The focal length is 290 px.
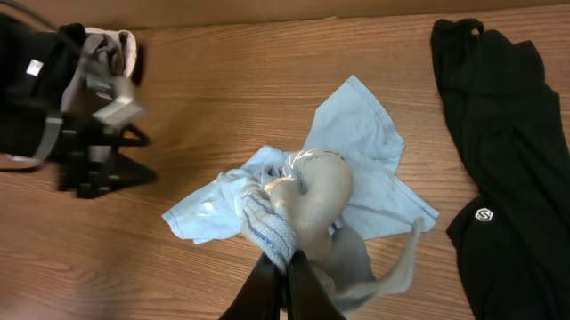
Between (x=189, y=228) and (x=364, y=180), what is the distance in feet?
1.05

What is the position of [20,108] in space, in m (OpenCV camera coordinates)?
(-0.246, -0.048, 0.268)

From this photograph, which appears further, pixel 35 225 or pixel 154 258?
pixel 35 225

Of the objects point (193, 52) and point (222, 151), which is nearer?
point (222, 151)

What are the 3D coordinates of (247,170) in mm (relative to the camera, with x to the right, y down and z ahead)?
(-63, 21, 517)

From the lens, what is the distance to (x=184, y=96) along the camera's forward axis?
59.4cm

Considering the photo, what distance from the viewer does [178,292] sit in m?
0.51

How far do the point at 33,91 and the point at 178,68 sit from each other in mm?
254

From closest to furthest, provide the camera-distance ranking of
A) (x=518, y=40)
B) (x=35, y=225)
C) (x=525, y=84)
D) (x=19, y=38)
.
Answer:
1. (x=525, y=84)
2. (x=518, y=40)
3. (x=19, y=38)
4. (x=35, y=225)

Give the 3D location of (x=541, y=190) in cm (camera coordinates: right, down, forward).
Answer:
(32.8, 4.1, 36.2)

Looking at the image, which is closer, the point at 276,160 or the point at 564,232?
the point at 564,232

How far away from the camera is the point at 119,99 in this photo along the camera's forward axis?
0.29 m

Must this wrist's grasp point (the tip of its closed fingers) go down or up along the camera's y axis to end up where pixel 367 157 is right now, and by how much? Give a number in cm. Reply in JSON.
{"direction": "up", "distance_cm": 3.6}

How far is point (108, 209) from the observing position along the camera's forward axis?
0.59 meters

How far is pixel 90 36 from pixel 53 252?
45.7 centimetres

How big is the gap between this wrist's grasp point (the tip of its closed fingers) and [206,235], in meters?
0.45

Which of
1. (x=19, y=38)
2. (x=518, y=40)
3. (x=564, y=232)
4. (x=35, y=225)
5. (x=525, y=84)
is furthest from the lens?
(x=35, y=225)

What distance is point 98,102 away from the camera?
293mm

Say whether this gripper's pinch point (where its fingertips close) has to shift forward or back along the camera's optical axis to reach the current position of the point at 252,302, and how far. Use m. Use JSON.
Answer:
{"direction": "back", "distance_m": 0.035}

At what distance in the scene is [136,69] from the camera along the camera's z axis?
2.124 ft

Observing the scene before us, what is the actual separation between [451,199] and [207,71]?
0.49 m

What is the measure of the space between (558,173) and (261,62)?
18.94 inches

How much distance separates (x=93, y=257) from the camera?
1.891 feet

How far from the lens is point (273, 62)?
55.0 centimetres

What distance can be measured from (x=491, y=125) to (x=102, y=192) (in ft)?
1.64

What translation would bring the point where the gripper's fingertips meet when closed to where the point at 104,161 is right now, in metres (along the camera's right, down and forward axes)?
(-0.191, -0.032, 0.214)

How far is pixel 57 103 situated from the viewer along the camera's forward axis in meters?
0.54
